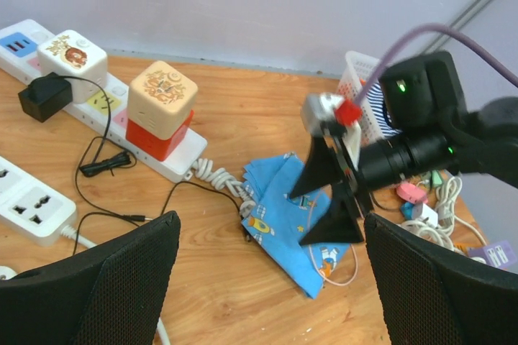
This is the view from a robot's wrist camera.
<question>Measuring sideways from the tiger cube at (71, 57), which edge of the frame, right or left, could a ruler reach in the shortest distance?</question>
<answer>Left.</answer>
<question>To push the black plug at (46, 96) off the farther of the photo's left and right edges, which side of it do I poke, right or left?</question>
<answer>Left.</answer>
